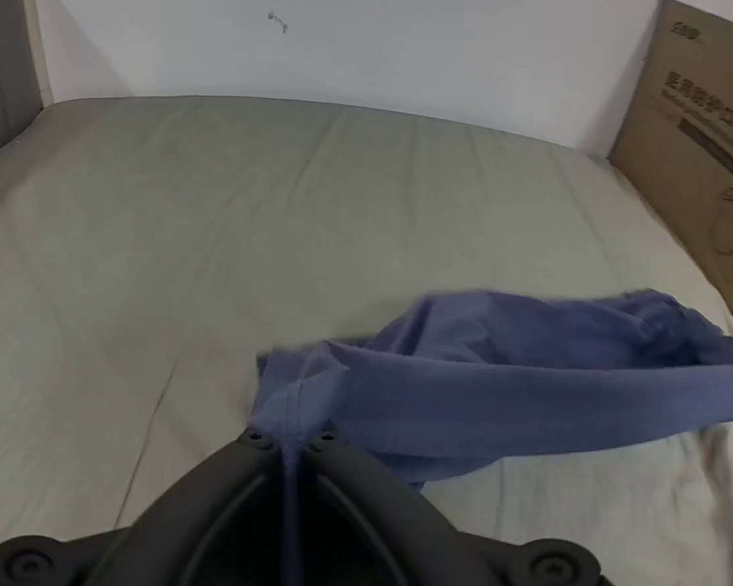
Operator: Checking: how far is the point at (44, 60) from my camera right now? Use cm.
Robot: 54.1cm
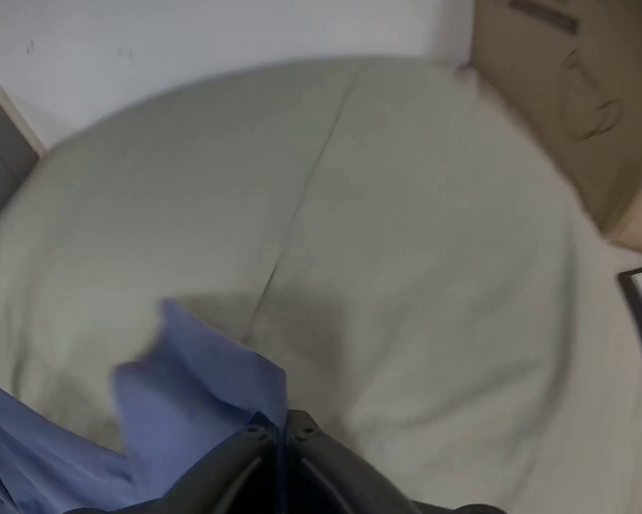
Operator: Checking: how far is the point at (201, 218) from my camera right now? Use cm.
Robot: 29.6cm
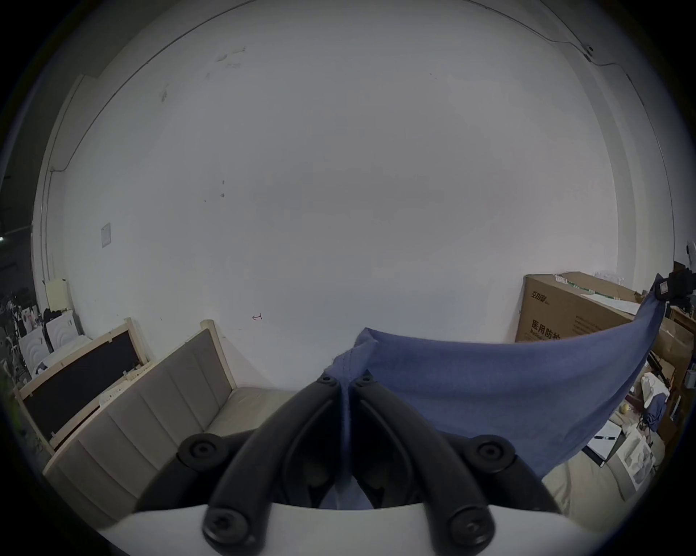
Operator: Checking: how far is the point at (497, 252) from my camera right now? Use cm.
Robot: 72.7cm
